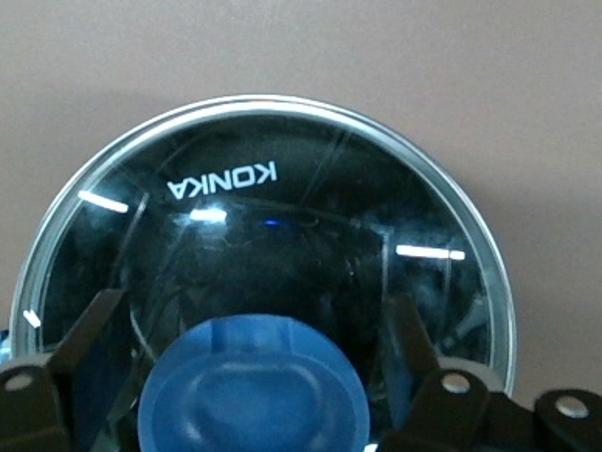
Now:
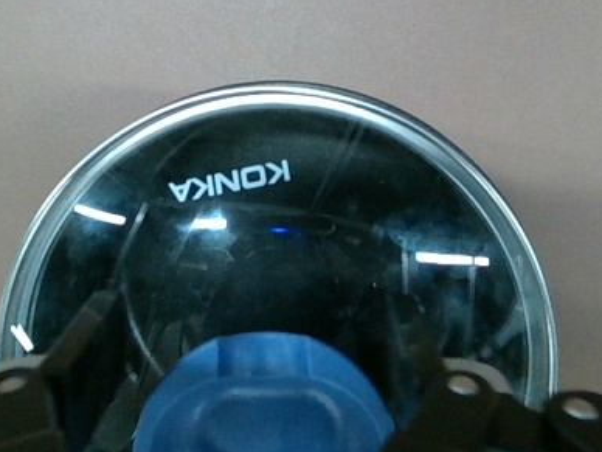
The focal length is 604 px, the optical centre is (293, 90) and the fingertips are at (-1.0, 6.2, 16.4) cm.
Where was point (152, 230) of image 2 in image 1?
[152, 224]
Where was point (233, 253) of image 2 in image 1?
[226, 244]
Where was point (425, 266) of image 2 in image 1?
[398, 257]
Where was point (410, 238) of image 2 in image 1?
[384, 231]
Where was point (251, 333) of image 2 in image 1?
[241, 315]
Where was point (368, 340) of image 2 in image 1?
[345, 322]
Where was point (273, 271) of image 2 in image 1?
[262, 260]
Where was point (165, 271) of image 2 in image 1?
[164, 260]
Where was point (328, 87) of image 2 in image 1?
[318, 99]
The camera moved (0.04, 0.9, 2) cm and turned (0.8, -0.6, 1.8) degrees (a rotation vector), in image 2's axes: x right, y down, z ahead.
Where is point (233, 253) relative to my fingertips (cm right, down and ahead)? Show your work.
In image 1: (226, 244)
Lens distortion: small
Without the rotation = (226, 244) rotated by (-0.8, 0.6, -1.8) degrees = (237, 255)
Disparity in x = 237 - 233 = 4 px, too small to triangulate
Depth ≈ 16.1 cm
Right of the camera = (x - centre x) * depth / focal length = (233 - 293) * 16.1 / 604 = -1.6 cm
Down from the camera = (y - centre y) * depth / focal length = (253 - 90) * 16.1 / 604 = 4.3 cm
From the fingertips = (right, down, depth) - fingertips = (-1.6, 4.3, 16.1) - (-1.0, 6.2, 16.4) = (-0.6, -1.9, -0.3) cm
Would closing now pinch that exact spot? no
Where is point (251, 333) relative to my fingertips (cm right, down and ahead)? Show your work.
In image 1: (241, 315)
Lens distortion: small
Without the rotation = (241, 315) rotated by (-0.8, 0.6, -1.8) degrees = (254, 326)
Disparity in y = 326 - 333 = -7 px, too small to triangulate
Depth ≈ 13.9 cm
Right of the camera = (x - centre x) * depth / focal length = (251 - 293) * 13.9 / 604 = -1.0 cm
Down from the camera = (y - centre y) * depth / focal length = (333 - 90) * 13.9 / 604 = 5.6 cm
From the fingertips = (right, down, depth) - fingertips = (-1.0, 5.6, 13.9) - (-1.0, 6.2, 16.4) = (0.0, -0.6, -2.5) cm
Would closing now pinch that exact spot? yes
